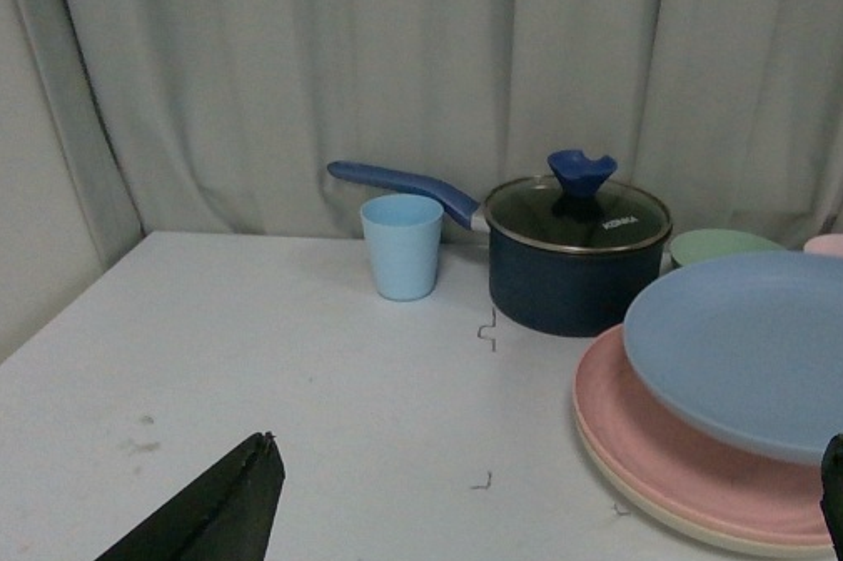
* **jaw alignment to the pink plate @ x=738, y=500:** right 6.1 in / down 9.7 in
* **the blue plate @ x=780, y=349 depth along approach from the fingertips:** 11.3 in
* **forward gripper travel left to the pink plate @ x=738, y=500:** 8.6 in
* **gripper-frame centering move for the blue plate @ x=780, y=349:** right 7.6 in / down 7.1 in
